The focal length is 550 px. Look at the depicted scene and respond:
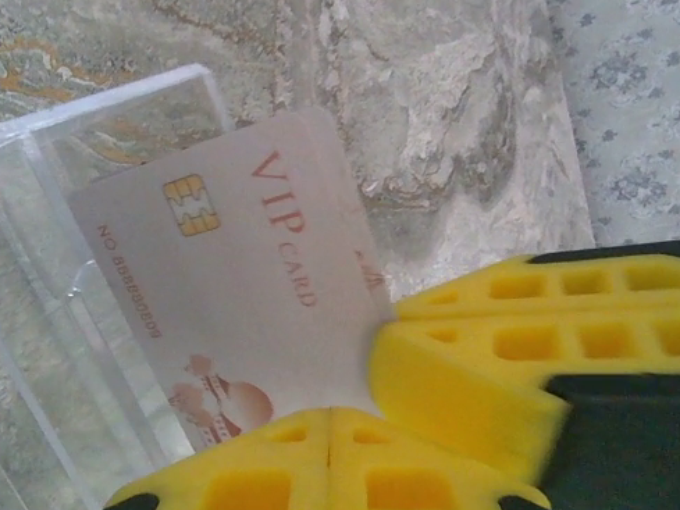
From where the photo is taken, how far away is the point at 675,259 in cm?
10.5

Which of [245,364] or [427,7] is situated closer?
[245,364]

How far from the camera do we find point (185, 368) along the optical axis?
0.375ft

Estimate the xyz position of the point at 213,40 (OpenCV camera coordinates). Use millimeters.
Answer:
(-43, -72, 179)

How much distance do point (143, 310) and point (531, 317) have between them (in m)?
0.075

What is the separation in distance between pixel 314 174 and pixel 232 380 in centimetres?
4.7

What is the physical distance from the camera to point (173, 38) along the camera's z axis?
16.7 cm

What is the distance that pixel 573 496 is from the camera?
8.0 centimetres

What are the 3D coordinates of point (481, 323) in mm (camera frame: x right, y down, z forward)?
(25, 12, 98)

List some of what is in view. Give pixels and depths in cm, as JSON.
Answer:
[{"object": "pinkish VIP card", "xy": [237, 296], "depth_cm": 10.4}]

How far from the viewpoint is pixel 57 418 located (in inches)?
5.23

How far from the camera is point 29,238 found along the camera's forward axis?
0.427 ft

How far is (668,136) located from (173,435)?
1.760ft

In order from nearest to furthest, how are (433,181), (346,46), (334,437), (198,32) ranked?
(334,437) → (198,32) → (346,46) → (433,181)

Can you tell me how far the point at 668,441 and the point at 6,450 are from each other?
131 mm

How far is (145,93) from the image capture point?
15.8 cm

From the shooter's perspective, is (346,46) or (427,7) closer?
(346,46)

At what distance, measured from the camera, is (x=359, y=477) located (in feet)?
0.224
